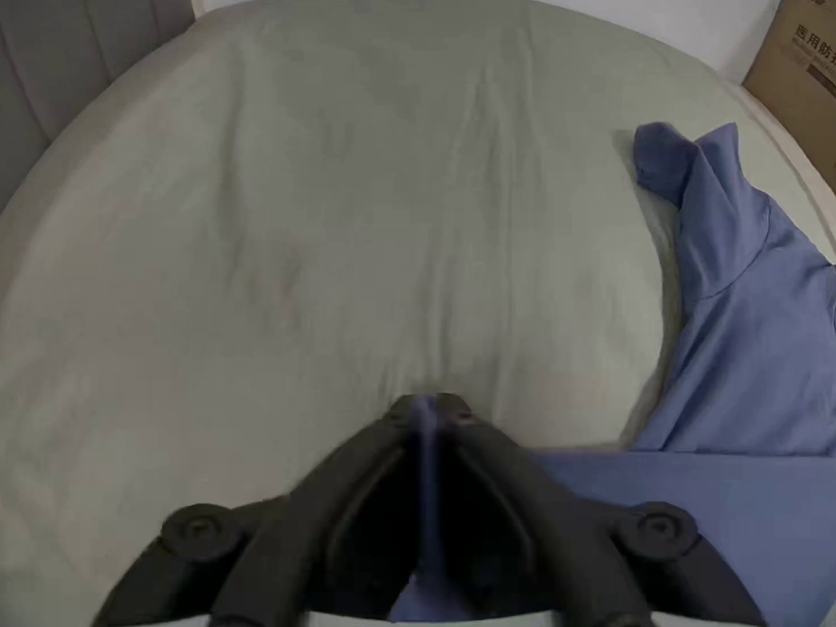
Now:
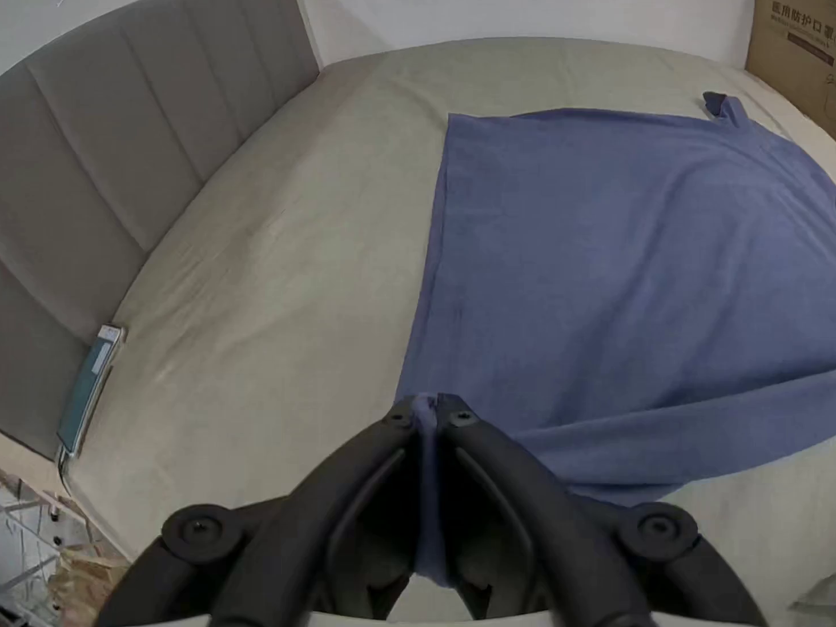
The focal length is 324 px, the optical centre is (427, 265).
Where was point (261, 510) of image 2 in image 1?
on the gripper
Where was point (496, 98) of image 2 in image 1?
[364, 85]
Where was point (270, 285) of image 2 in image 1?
out of view
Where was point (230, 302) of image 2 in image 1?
out of view
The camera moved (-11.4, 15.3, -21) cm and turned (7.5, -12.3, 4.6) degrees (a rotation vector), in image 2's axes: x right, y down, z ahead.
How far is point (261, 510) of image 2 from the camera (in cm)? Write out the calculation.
Match in image 1: it moves with the camera, so can't triangulate
Depth ≈ 5.3 cm
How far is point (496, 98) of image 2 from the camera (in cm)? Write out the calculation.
Match in image 1: (364, 85)
Lens distortion: too large to triangulate
Depth ≈ 45.4 cm
